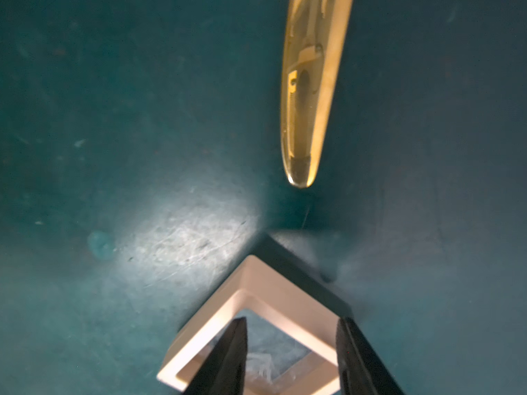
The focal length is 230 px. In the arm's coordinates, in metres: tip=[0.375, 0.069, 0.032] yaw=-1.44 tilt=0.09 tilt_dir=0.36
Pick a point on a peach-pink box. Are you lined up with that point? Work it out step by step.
Peach-pink box: pixel (252, 273)
Spot straight below the gripper: (296, 337)
Error right in the image: about -0.018 m
Error up in the image: about 0.023 m
Image right, in the arm's axes = (cos(yaw), sin(yaw)) = (cos(-1.44), sin(-1.44)) = (0.130, -0.991)
Image up, in the arm's axes = (-sin(yaw), cos(yaw)) = (0.991, 0.130)
Move = error right * image right + error up * image up = -0.018 * (0.130, -0.991) + 0.023 * (0.991, 0.130) = (0.020, 0.021) m
Goal = tip + move = (0.375, 0.069) + (0.020, 0.021) = (0.395, 0.090) m
Distance to move = sqrt(0.020^2 + 0.021^2) = 0.029 m
Lined up (within 0.02 m)? 0.029 >= 0.02, so no
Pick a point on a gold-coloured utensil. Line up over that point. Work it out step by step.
Gold-coloured utensil: pixel (303, 107)
Spot straight below the gripper: (296, 337)
Error right in the image: about 0.001 m
Error up in the image: about 0.082 m
Image right, in the arm's axes = (cos(yaw), sin(yaw)) = (cos(-1.44), sin(-1.44)) = (0.130, -0.991)
Image up, in the arm's axes = (-sin(yaw), cos(yaw)) = (0.991, 0.130)
Move = error right * image right + error up * image up = 0.001 * (0.130, -0.991) + 0.082 * (0.991, 0.130) = (0.081, 0.010) m
Goal = tip + move = (0.375, 0.069) + (0.081, 0.010) = (0.456, 0.079) m
Distance to move = sqrt(0.081^2 + 0.010^2) = 0.082 m
Lined up before the move (within 0.02 m)? 0.082 >= 0.02, so no
